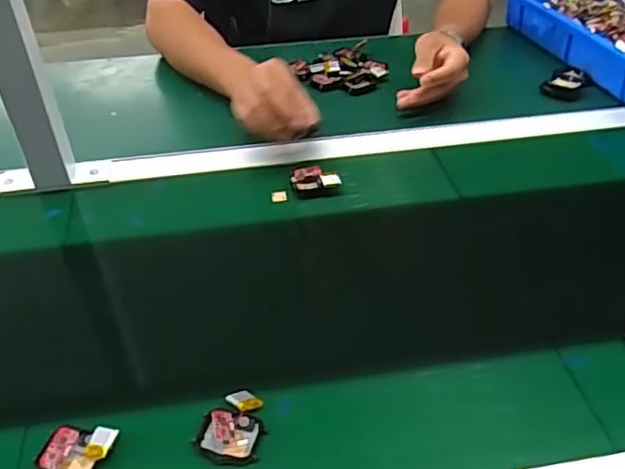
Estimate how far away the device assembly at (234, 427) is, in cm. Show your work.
Opposite edges: (239, 390), (239, 465)
Actual size ≈ 5.4 cm
Apparent size = 465 - 390 = 75 px
Focal length ≈ 610 px
Depth = focal length · actual size / apparent size = 610 · 5.4 / 75 = 43.9 cm
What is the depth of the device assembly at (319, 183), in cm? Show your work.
Opposite edges: (290, 184), (340, 177)
Actual size ≈ 5.5 cm
Apparent size = √((340 - 290)² + (184 - 177)²) = 50 px
Depth = focal length · actual size / apparent size = 610 · 5.5 / 50 = 67.1 cm
